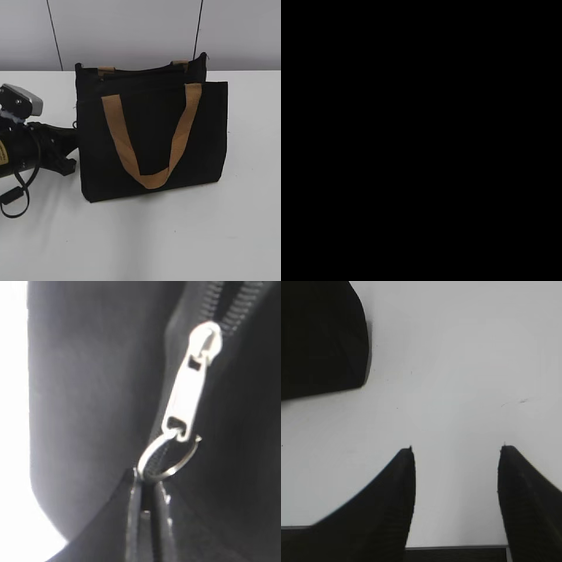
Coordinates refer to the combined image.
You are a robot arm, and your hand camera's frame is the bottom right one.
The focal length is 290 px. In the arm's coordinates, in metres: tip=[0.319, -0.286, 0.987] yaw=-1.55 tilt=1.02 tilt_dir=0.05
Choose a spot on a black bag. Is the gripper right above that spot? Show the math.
Black bag: at (319, 334)
Going straight down, the gripper lands at: (465, 550)
Offset right in the image ≈ -0.164 m
Offset up in the image ≈ 0.223 m
Image right, in the arm's axes = (cos(yaw), sin(yaw)) = (cos(-1.55), sin(-1.55)) = (0.021, -1.000)
Image up, in the arm's axes = (-sin(yaw), cos(yaw)) = (1.000, 0.021)
Move = offset right × image right + offset up × image up = -0.164 × (0.021, -1.000) + 0.223 × (1.000, 0.021) = (0.220, 0.169) m
Goal = tip + move = (0.319, -0.286) + (0.220, 0.169) = (0.539, -0.117) m
Length of the move = √(0.220² + 0.169²) = 0.277 m
Lined up (within 0.02 m)? 0.277 ≥ 0.02, so no
